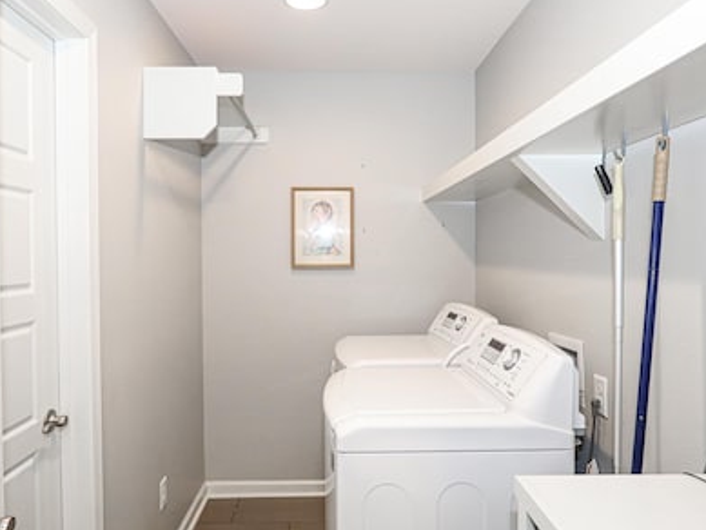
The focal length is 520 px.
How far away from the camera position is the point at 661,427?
4.58 feet

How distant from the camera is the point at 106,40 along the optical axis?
168 cm

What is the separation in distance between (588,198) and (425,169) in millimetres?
1488

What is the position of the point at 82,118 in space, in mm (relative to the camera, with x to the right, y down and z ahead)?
(-824, -446, 1537)

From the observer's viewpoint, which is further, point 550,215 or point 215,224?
point 215,224

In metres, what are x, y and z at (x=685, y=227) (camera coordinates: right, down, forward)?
(0.80, -0.09, 1.29)

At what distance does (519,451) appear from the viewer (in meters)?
1.48

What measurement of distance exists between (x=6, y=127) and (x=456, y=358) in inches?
68.7

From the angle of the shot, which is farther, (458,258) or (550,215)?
(458,258)

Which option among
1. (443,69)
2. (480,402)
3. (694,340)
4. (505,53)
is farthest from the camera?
(443,69)

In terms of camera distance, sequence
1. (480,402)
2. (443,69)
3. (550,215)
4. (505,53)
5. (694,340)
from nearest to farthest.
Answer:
(694,340)
(480,402)
(550,215)
(505,53)
(443,69)

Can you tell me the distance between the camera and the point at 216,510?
2894mm

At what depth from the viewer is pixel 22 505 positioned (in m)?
1.41

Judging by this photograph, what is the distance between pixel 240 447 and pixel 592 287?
86.3 inches

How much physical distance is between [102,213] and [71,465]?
2.62ft

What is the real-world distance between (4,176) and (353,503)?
4.16 ft

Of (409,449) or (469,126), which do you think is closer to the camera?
(409,449)

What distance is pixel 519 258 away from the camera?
2.40m

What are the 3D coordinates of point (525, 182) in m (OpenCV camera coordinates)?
(0.73, -0.36, 2.24)

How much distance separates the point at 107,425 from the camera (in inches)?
68.5

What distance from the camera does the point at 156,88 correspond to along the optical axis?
2025mm

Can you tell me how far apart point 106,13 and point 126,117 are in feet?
1.14

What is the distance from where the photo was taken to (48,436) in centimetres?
153
